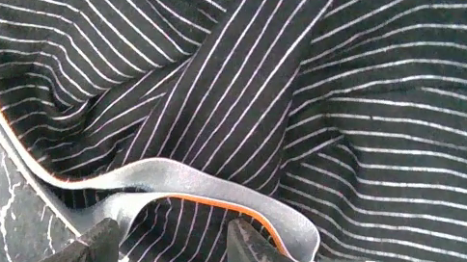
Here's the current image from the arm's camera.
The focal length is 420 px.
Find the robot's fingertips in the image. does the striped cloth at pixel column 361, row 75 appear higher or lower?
Higher
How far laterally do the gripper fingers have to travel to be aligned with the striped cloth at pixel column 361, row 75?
Right by 60 millimetres
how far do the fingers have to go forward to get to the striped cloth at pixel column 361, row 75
23 millimetres
